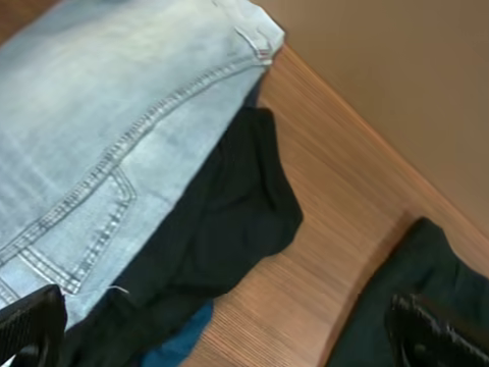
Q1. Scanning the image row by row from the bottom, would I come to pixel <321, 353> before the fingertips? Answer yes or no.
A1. yes

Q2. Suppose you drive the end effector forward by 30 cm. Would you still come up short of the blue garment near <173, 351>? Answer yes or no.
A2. no

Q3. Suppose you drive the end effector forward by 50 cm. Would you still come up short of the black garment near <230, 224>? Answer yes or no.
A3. no

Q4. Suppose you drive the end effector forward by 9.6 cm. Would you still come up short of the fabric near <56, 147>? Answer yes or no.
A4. yes

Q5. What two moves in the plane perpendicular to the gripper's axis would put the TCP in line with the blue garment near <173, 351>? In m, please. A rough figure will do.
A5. left: 0.06, down: 0.23

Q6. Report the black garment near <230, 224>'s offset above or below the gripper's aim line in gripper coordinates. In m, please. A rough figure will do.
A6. down: 0.11

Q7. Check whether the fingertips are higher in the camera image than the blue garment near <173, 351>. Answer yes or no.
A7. yes

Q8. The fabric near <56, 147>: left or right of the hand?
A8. left

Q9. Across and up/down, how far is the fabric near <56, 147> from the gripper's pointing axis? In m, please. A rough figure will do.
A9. left: 0.16, down: 0.03

